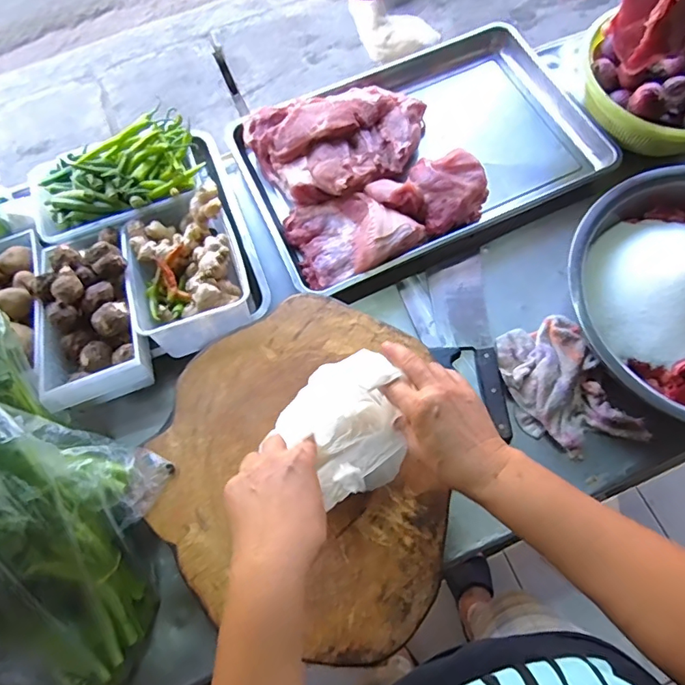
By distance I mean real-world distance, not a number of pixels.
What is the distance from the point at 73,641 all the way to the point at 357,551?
31.6cm

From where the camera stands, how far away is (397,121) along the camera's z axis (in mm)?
832

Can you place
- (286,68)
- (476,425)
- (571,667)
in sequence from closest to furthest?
(571,667) < (476,425) < (286,68)

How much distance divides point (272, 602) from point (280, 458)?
0.352 ft

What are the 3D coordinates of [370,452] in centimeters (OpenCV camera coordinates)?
(2.8, 10.9, 48.5)

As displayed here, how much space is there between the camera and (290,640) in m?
0.324

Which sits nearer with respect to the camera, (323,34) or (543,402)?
(543,402)

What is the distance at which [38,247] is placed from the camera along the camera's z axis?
2.497 feet

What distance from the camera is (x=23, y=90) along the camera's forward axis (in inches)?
82.43

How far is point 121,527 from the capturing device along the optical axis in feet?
1.899

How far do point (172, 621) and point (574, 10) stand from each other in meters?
2.674

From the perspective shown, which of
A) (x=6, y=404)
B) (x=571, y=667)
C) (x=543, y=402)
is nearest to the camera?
(x=571, y=667)

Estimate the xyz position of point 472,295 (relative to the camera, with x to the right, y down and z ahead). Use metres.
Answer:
(0.205, -0.074, 0.766)

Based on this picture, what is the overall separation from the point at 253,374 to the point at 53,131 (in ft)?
6.980

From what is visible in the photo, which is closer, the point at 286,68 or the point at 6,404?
the point at 6,404

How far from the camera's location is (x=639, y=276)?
2.156 feet

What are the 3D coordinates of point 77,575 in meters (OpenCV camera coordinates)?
(-0.294, 0.260, 0.553)

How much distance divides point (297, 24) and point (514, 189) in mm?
1644

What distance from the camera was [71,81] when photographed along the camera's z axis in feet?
7.084

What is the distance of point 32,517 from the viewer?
1.634ft

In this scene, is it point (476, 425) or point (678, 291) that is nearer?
point (476, 425)

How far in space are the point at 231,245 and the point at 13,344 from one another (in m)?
0.306

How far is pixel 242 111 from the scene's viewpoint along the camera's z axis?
1.956 meters
